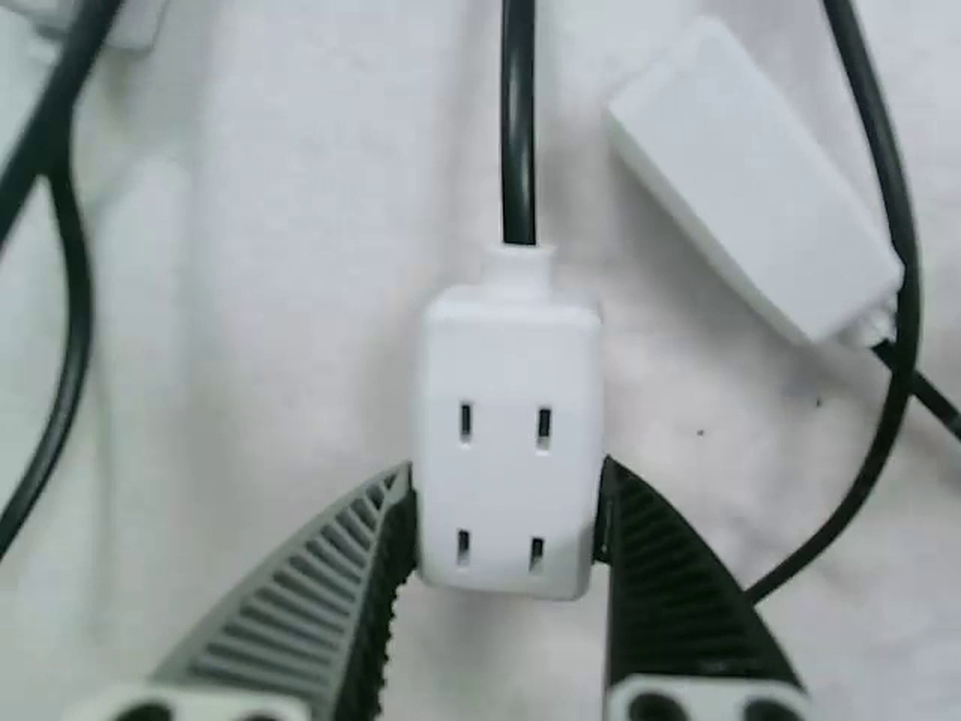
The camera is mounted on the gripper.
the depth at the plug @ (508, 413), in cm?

10.2 centimetres

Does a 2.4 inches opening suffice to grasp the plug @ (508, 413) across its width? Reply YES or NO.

YES

